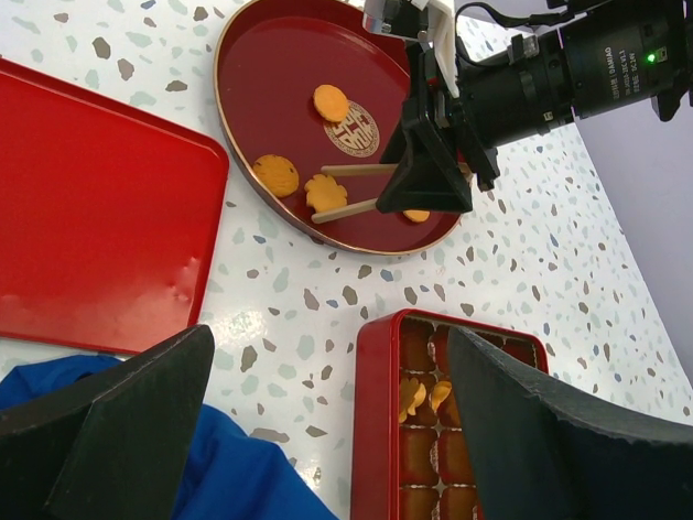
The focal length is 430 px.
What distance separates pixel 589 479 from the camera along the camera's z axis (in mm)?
62

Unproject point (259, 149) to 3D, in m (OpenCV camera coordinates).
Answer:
(-0.079, -0.100, 0.391)

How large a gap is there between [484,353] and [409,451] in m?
0.250

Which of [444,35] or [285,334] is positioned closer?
[444,35]

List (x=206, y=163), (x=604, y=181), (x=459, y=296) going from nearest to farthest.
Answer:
(x=206, y=163) → (x=459, y=296) → (x=604, y=181)

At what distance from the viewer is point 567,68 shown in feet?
0.788

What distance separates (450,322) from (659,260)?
552mm

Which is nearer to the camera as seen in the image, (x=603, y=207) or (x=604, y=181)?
(x=603, y=207)

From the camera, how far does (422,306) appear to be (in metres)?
0.434

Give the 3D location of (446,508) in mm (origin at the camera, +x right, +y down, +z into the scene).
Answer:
(77, 192, 325)

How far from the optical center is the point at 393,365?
329 mm

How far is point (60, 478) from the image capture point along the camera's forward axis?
0.069 meters

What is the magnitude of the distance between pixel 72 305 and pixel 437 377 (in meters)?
0.274

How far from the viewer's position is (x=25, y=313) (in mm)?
267

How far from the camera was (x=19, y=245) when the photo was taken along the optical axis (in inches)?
10.89

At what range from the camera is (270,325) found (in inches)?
13.68

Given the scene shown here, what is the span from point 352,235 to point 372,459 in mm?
198

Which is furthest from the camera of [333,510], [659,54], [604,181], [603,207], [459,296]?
[604,181]

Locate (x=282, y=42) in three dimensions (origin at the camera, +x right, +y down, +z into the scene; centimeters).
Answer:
(-6.7, -22.8, 45.0)

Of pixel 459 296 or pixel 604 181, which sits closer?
pixel 459 296

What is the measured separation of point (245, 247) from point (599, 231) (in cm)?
57.5

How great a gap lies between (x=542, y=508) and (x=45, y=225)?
325mm

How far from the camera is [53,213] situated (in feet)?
0.960
